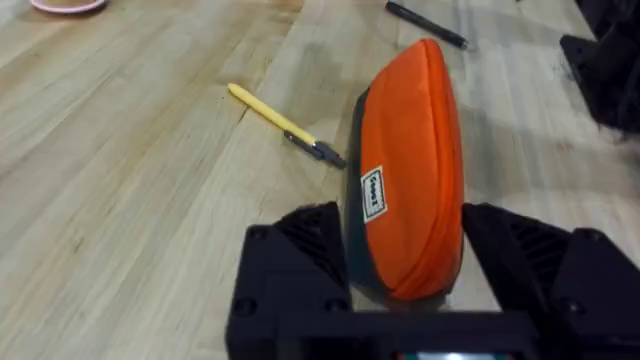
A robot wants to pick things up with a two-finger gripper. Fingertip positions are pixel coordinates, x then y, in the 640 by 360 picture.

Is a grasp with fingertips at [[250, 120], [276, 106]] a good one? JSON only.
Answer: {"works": true}

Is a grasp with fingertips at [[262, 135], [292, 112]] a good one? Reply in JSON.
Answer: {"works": true}

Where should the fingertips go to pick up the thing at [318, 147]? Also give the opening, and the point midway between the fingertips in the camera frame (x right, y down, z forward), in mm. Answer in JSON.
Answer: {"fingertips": [[269, 135], [293, 118]], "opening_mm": 33, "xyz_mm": [-33, -54, 341]}

